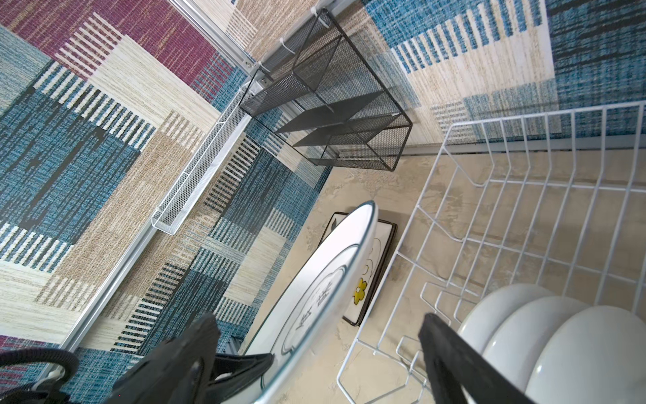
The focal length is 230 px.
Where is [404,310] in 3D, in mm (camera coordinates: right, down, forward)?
(160, 197, 430)

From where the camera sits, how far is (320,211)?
781 millimetres

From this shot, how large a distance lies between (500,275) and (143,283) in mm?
829

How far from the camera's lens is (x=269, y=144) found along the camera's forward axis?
0.786m

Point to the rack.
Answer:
(524, 119)

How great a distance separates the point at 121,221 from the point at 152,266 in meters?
0.141

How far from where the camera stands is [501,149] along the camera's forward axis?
0.464m

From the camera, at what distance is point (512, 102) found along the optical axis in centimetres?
40.1

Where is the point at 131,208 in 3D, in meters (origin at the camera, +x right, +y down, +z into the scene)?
(-0.496, 0.023, 0.598)

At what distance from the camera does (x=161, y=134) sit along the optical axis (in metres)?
0.615

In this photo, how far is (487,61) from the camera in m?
0.369

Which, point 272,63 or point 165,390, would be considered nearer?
point 165,390

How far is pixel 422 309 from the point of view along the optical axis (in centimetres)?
40.8

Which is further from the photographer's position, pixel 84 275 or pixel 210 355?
pixel 84 275

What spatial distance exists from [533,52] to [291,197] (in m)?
0.698

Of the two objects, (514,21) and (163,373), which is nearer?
(163,373)

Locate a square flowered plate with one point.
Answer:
[363, 287]

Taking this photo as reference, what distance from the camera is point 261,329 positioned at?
0.272 metres

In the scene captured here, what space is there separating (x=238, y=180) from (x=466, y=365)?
29.50 inches
